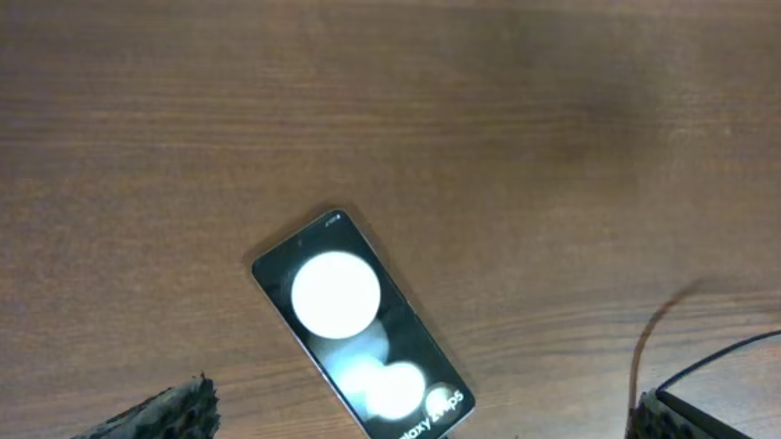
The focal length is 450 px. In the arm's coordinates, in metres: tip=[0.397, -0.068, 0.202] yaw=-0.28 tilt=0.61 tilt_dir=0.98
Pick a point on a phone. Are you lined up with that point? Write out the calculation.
Phone: pixel (359, 335)
Where the gripper would land, going straight down: (366, 341)
Error right in the image: about -0.004 m
Error up in the image: about 0.004 m
Image right, in the arm's axes = (cos(yaw), sin(yaw)) = (cos(-0.28), sin(-0.28)) = (0.961, -0.276)
Image up, in the arm's axes = (-sin(yaw), cos(yaw)) = (0.276, 0.961)
Move = error right * image right + error up * image up = -0.004 * (0.961, -0.276) + 0.004 * (0.276, 0.961) = (-0.003, 0.005) m
Target = tip + move = (0.397, -0.068) + (-0.003, 0.005) = (0.394, -0.063) m
Distance to move = sqrt((-0.003)^2 + 0.005^2) = 0.006 m
Lined up (within 0.02 m)? 0.006 < 0.02, so yes
